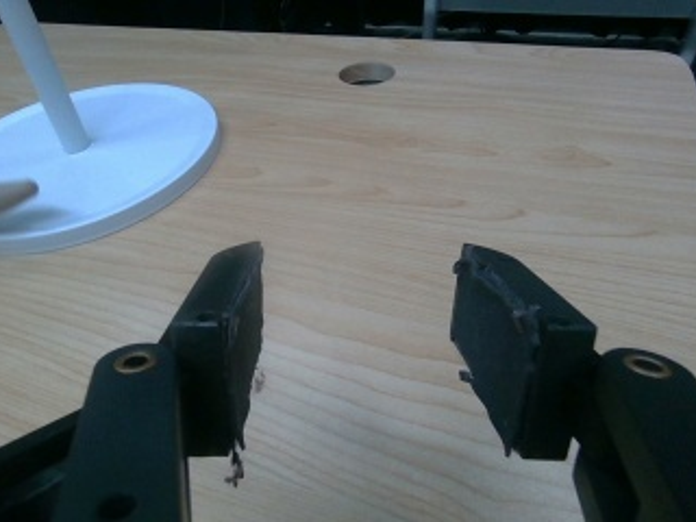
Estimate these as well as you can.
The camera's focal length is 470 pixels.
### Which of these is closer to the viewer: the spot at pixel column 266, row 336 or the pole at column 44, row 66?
spot at pixel column 266, row 336

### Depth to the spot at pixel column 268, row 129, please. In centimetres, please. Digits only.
36

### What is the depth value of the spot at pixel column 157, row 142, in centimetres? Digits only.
33

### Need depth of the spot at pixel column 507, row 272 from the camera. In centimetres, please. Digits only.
9

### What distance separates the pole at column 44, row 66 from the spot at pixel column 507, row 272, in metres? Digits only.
0.33

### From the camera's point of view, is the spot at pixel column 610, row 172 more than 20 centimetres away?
Yes

